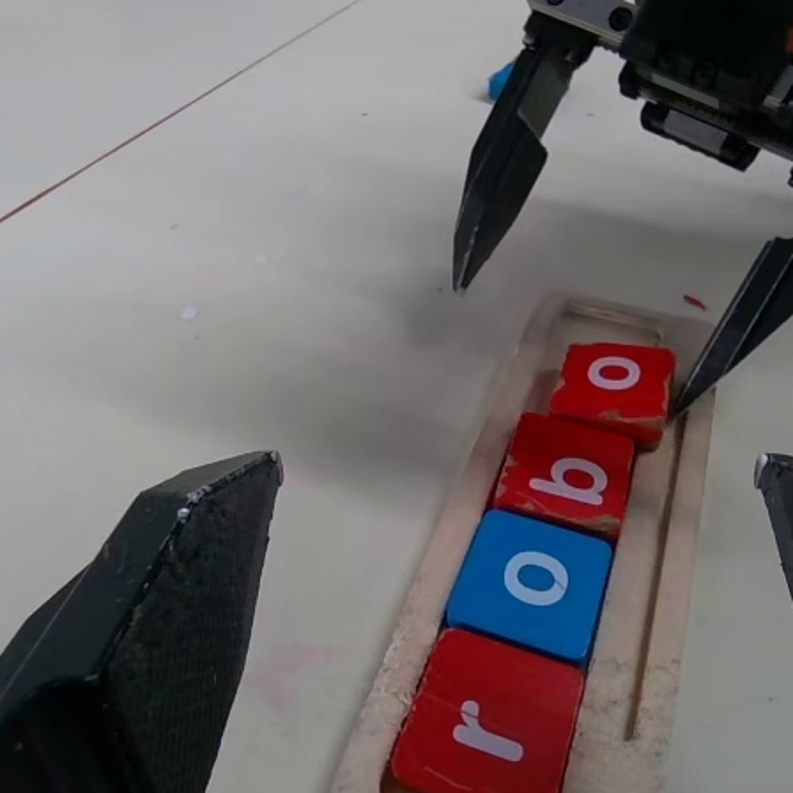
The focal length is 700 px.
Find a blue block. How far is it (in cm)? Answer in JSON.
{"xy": [530, 588], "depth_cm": 15.2}
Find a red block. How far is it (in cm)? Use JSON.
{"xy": [482, 747], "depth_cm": 12.9}
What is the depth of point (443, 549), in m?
0.16
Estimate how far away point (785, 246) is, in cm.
17.1
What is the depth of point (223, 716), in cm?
8.1
